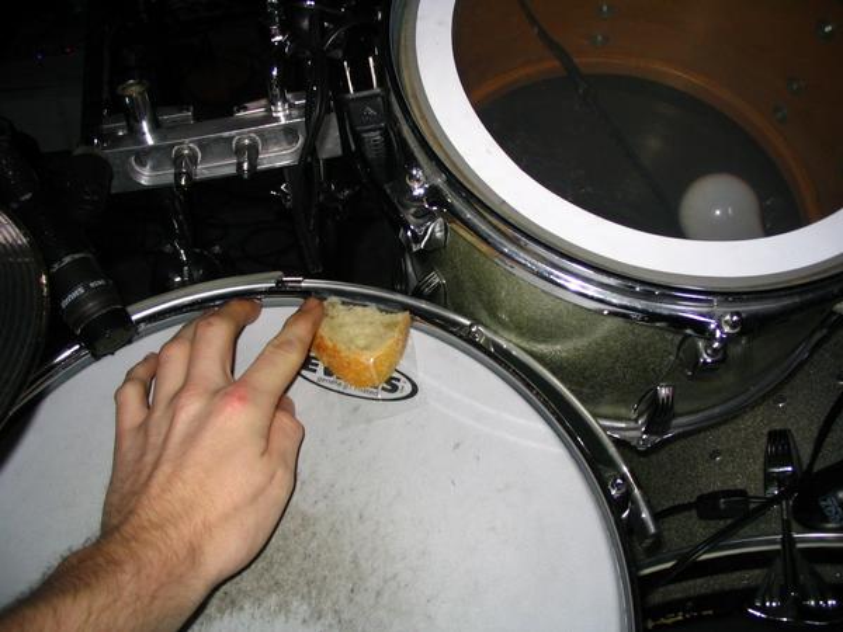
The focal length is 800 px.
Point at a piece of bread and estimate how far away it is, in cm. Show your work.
Position in the image: (361, 341)
Edges: (316, 336), (403, 347)
Size in pixels = √((403 − 316)² + (347 − 336)²) = 88 px
Physical size ≈ 4.8 cm
Distance from the camera = focal length × physical size ÷ size in pixels = 800 × 4.8 ÷ 88 = 43.6 cm
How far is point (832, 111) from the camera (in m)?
0.59
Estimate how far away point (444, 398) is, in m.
0.44
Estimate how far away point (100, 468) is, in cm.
42.3
